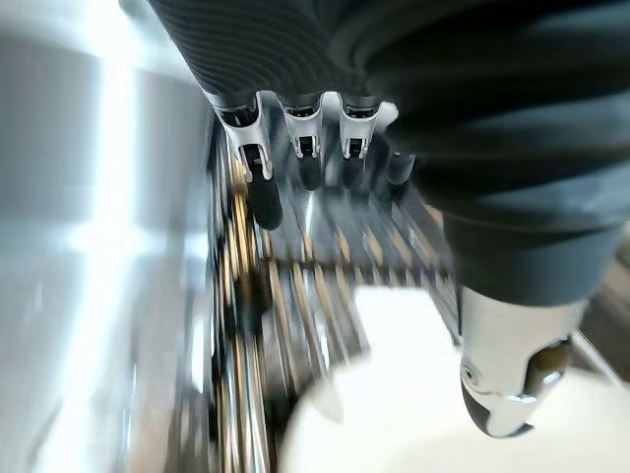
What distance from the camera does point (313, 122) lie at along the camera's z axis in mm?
149

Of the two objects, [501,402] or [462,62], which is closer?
[462,62]

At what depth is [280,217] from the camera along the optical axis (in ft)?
0.525

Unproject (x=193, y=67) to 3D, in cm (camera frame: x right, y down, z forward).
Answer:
(-3.3, -4.8, 8.0)

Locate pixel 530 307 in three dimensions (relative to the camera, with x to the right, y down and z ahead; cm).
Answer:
(4.2, 1.1, 6.2)

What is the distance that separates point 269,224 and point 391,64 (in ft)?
0.375

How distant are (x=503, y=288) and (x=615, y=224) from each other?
20 mm

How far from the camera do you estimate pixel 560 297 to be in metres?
0.059

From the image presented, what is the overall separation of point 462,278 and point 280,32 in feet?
0.213

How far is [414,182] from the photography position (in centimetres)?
6.9

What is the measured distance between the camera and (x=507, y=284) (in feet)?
0.202

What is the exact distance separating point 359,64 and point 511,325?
0.062m

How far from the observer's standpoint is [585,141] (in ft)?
0.146

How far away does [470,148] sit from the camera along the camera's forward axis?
0.052 meters

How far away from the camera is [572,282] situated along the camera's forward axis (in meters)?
0.057

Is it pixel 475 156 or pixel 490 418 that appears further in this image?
pixel 490 418

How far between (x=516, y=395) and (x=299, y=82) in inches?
3.76

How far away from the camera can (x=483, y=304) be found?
2.68 inches

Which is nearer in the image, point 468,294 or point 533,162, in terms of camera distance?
point 533,162

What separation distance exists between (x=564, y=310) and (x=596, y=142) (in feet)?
0.107

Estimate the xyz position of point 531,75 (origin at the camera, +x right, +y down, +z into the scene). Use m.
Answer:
(0.029, -0.025, 0.043)
